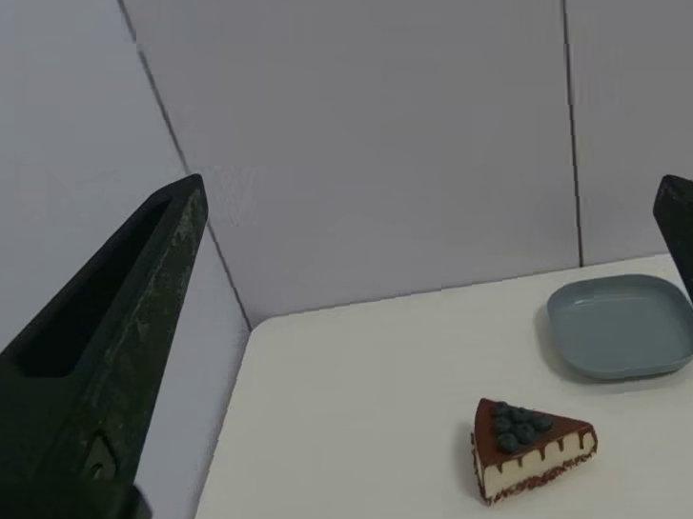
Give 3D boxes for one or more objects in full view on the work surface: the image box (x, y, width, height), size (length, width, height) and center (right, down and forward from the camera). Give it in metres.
- chocolate cake slice: [471, 398, 126, 108], [0.086, 0.058, 0.052], [0.142, 0.156, 0.476] m

